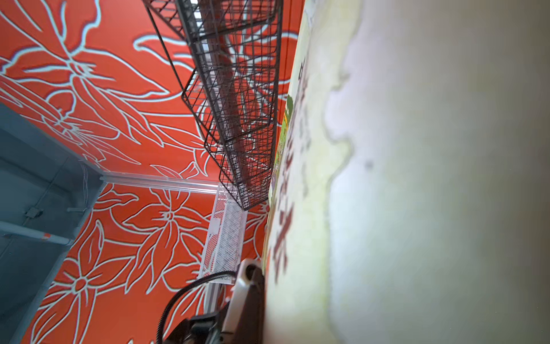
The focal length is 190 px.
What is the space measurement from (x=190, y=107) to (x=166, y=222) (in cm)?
53.6

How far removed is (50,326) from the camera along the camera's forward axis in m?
0.551

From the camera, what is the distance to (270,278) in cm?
8.1

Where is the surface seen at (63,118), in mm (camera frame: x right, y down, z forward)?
(-525, -113, 492)

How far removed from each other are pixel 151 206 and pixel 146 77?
499 mm

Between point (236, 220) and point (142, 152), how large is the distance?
0.352 metres

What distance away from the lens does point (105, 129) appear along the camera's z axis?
20.21 inches

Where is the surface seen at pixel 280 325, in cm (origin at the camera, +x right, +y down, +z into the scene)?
(0.4, 4.8, 6.1)

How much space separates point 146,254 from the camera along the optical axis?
0.639 meters

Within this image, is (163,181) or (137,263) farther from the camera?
(163,181)

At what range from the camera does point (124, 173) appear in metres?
0.738

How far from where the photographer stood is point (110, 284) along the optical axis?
0.599 meters

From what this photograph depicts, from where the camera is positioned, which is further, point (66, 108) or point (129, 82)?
point (66, 108)

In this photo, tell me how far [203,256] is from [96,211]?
1.511 feet

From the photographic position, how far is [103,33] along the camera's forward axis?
1.008 feet

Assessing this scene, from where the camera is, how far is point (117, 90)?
40.1cm

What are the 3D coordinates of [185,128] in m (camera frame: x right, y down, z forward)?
(-0.209, -0.087, 0.486)

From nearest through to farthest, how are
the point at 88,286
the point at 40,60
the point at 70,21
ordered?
1. the point at 70,21
2. the point at 40,60
3. the point at 88,286

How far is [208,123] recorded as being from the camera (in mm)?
463

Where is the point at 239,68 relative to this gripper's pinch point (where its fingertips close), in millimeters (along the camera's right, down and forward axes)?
(-49, -208, 240)

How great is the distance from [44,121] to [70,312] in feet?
1.700

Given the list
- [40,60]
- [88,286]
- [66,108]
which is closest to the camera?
[40,60]

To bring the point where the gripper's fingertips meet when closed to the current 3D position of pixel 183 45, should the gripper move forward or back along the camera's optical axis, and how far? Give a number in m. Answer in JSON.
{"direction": "forward", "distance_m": 0.218}

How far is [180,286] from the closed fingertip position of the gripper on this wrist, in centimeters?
64.4

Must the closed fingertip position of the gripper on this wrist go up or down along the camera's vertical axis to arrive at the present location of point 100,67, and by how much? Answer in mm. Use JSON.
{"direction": "up", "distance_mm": 221}

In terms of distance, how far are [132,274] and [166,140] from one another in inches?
16.72

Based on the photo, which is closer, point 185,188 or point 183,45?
point 183,45
